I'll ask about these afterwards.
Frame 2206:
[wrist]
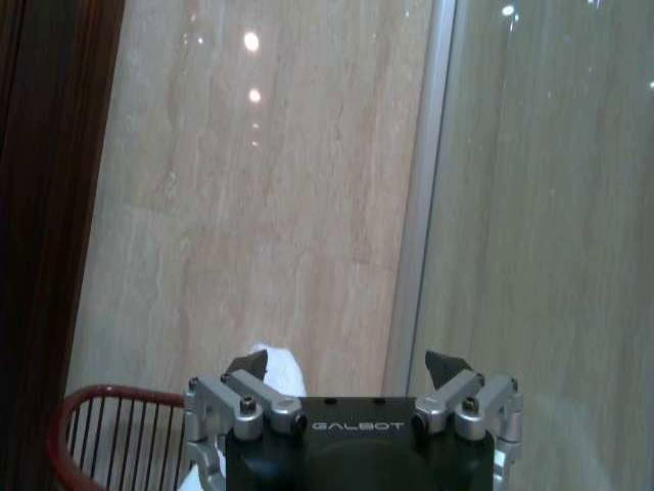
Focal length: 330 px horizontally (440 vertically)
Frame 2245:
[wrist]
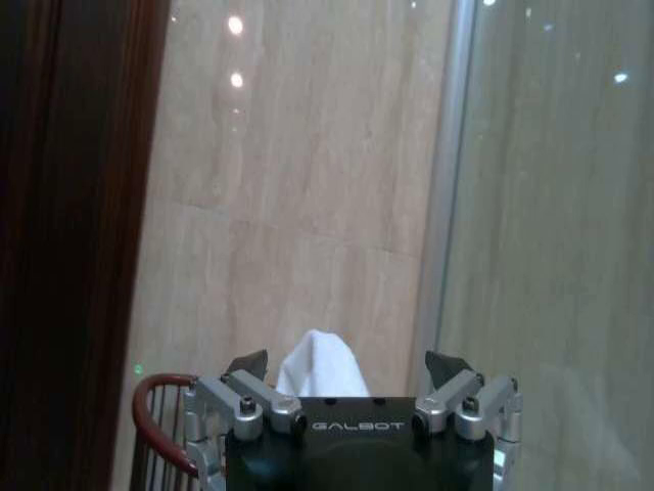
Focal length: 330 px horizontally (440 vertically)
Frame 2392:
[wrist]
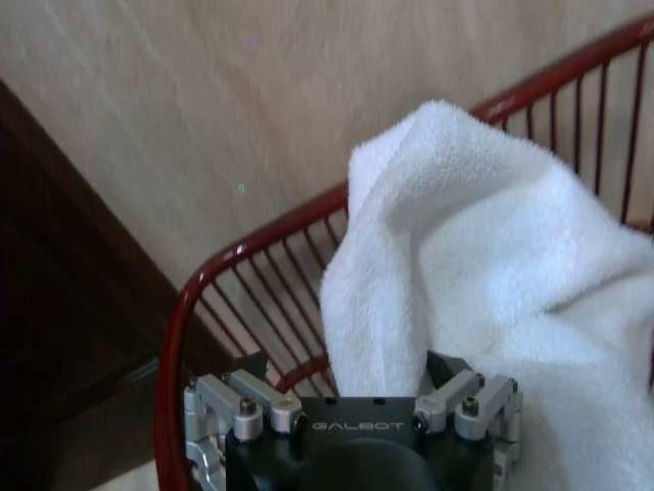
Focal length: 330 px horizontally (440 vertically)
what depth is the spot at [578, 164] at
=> It's 0.276 meters away.
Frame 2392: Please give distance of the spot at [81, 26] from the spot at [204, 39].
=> About 0.084 meters.
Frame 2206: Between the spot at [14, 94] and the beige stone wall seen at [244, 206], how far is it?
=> Approximately 0.428 meters.
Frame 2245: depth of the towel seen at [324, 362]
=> Estimated at 0.468 meters.
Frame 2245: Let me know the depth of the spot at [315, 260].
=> The spot at [315, 260] sits about 0.603 meters away.
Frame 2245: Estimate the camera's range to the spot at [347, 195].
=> I'd estimate 0.619 meters.
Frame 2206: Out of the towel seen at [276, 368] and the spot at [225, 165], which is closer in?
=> Pretty sure it's the towel seen at [276, 368].
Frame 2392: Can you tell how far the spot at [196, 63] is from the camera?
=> 0.241 meters or so.
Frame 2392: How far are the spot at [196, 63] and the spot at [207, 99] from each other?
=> Looks like 0.020 meters.
